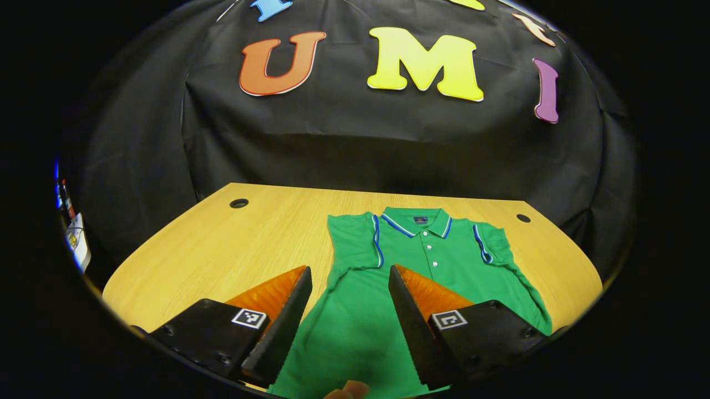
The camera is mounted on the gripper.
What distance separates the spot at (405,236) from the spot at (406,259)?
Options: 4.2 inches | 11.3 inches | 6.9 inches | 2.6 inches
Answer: 2.6 inches
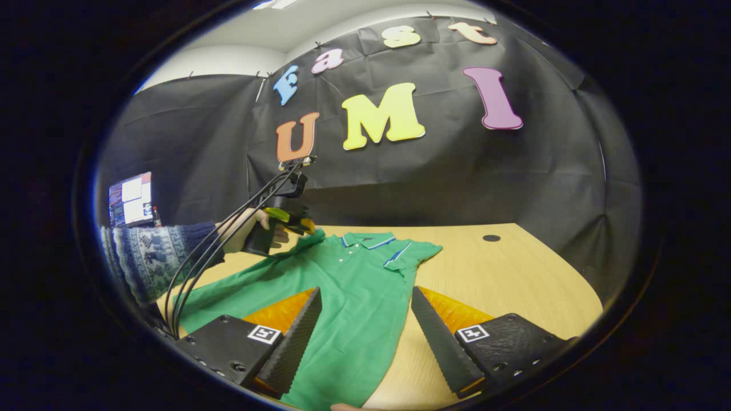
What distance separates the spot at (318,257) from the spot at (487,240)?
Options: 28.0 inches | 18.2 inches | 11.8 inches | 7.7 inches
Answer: 18.2 inches
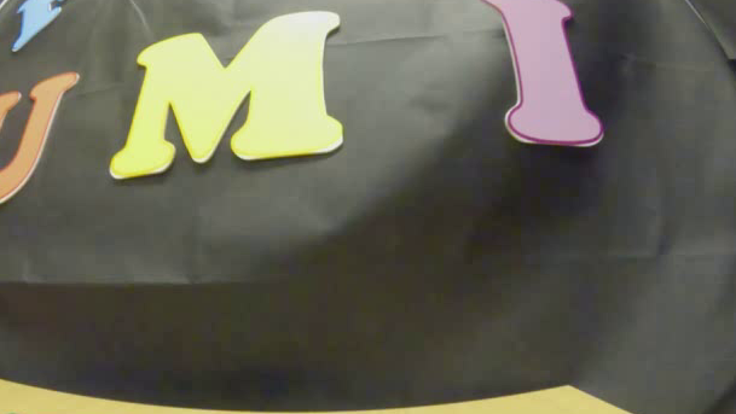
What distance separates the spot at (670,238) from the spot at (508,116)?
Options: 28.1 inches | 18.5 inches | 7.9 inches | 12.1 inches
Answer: 12.1 inches
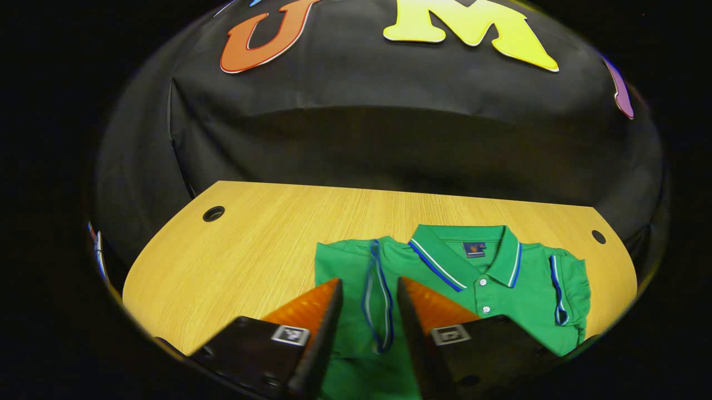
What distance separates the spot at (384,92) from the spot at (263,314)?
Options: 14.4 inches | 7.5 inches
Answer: 14.4 inches
